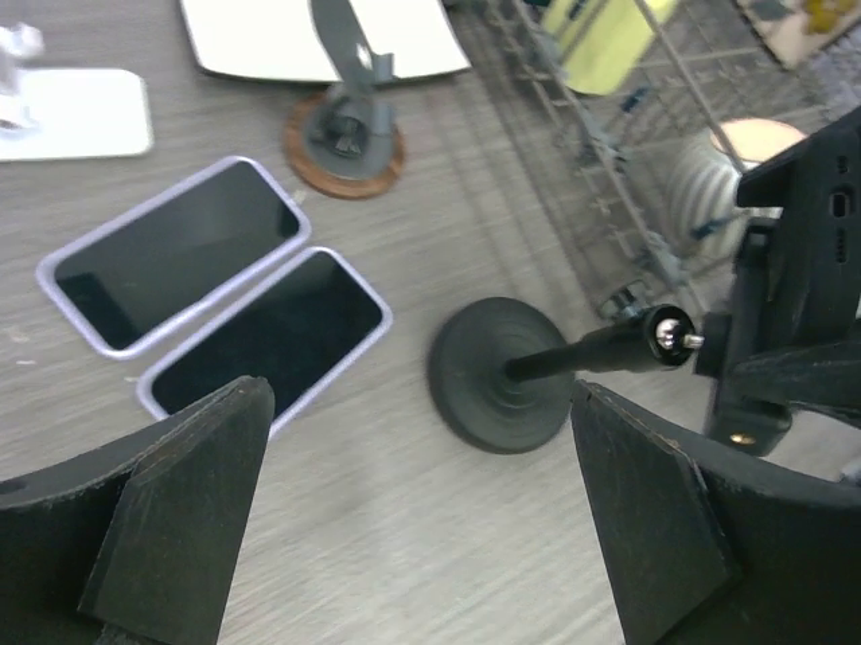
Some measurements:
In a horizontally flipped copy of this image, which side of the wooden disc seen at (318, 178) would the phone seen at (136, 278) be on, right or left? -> Right.
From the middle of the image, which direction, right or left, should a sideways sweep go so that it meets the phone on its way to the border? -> Left.
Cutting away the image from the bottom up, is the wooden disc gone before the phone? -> No.
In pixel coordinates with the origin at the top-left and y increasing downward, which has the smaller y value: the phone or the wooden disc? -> The wooden disc.
